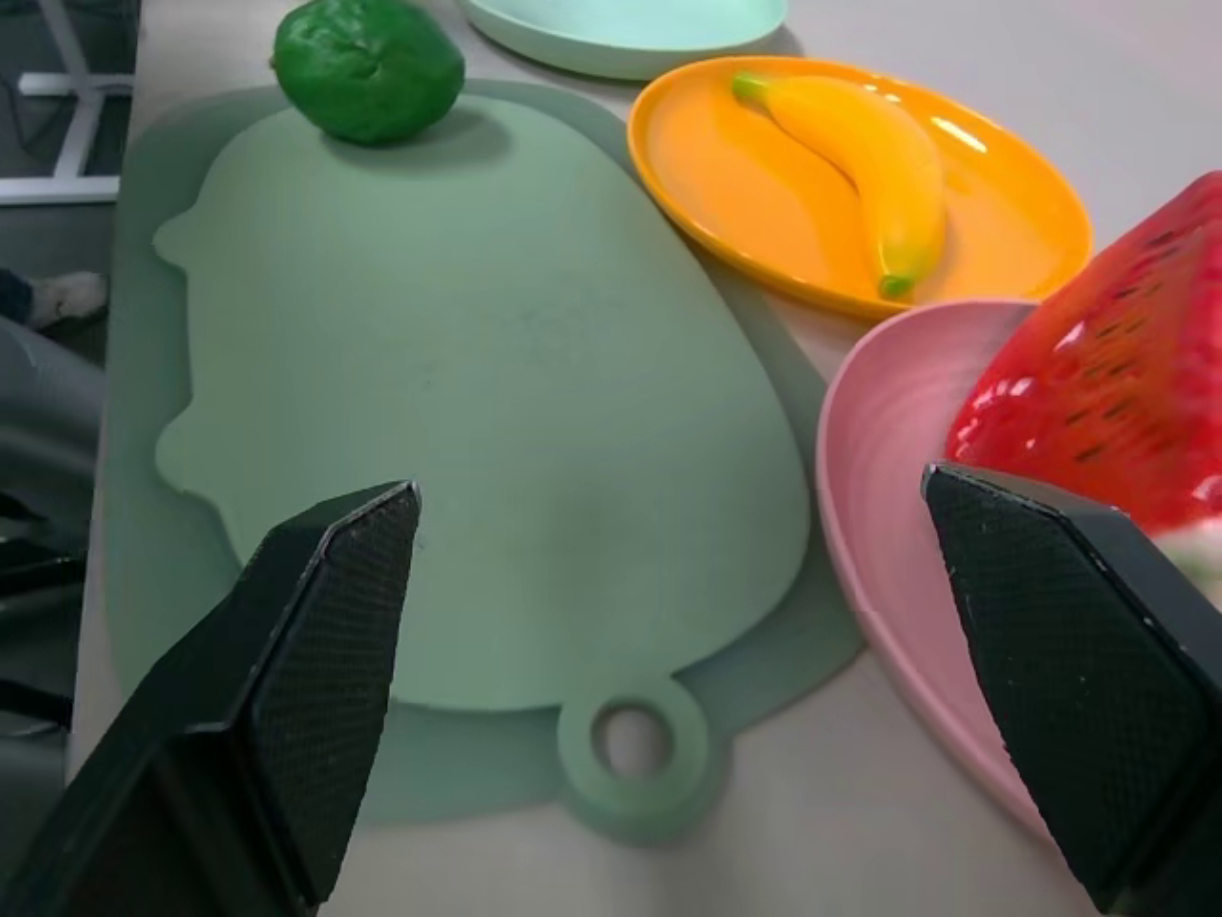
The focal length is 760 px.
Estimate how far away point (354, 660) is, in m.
0.077
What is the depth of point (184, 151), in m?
0.291
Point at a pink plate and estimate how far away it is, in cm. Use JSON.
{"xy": [902, 386], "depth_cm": 23.8}
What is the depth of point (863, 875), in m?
0.157
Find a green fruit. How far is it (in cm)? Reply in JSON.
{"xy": [367, 67], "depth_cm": 27.3}
